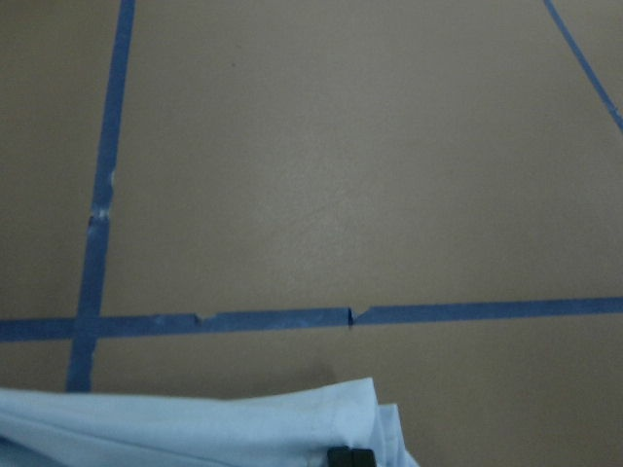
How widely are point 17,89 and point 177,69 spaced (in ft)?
0.31

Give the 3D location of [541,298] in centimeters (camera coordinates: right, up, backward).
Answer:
(13.7, -4.0, -26.9)

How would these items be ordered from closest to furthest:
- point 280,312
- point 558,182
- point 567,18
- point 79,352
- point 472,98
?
1. point 79,352
2. point 280,312
3. point 558,182
4. point 472,98
5. point 567,18

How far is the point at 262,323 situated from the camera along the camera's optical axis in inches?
8.77

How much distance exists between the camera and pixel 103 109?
0.27m

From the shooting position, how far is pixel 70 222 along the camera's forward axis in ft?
0.75

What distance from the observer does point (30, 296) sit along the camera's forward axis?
0.674 feet

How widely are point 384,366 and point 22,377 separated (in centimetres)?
16.1

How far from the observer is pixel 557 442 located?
0.737 ft

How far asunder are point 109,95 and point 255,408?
0.694 ft

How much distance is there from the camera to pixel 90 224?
0.23 meters

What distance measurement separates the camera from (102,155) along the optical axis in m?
0.25

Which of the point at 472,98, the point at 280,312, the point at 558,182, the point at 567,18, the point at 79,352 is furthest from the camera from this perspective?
the point at 567,18

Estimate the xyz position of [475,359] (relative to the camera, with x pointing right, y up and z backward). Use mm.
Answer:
(86, -67, -237)

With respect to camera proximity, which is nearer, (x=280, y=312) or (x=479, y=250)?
(x=280, y=312)

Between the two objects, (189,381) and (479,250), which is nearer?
(189,381)

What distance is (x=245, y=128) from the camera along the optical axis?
28.8 cm

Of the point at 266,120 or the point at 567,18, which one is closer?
the point at 266,120

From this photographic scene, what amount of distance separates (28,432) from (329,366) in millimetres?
124

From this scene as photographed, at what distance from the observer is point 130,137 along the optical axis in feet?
0.87

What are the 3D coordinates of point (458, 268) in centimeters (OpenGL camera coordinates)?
(8.6, -2.1, -26.7)

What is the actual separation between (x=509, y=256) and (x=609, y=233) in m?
0.09

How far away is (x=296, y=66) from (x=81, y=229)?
190 mm
